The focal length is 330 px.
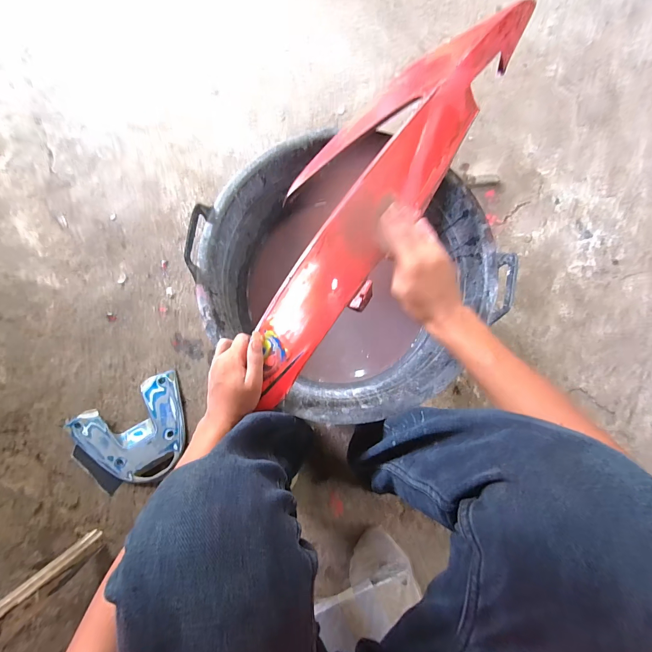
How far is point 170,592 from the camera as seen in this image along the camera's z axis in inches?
5.35

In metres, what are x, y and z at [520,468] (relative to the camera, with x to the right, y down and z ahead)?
(0.116, 0.087, 0.198)

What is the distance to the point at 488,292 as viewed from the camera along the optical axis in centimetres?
52.6

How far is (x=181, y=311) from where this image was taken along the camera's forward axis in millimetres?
668

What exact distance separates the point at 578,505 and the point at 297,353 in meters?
0.324

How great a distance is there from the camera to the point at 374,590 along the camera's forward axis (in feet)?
1.489

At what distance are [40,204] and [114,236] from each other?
0.184 meters

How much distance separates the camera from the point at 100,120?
0.762 meters

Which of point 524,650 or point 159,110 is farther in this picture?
point 159,110

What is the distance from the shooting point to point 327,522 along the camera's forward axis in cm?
60.7

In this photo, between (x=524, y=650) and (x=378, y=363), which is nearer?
(x=524, y=650)

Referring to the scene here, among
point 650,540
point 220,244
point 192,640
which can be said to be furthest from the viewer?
point 220,244

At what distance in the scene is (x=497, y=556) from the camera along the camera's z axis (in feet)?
0.604

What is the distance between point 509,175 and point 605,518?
840 millimetres

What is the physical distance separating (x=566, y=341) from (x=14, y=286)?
1.169 meters

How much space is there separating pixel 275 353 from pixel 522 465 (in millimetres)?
310

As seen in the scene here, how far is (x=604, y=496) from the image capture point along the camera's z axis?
16.8 cm

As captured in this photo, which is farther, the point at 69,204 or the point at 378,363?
the point at 69,204

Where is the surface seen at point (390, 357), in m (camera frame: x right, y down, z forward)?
(0.121, 0.065, 0.638)

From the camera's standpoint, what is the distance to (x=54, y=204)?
2.304 ft

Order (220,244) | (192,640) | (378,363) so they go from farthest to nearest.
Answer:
(378,363), (220,244), (192,640)

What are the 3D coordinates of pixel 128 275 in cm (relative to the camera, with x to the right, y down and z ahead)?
(-42.0, -10.2, 67.6)

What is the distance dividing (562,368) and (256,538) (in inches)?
30.18
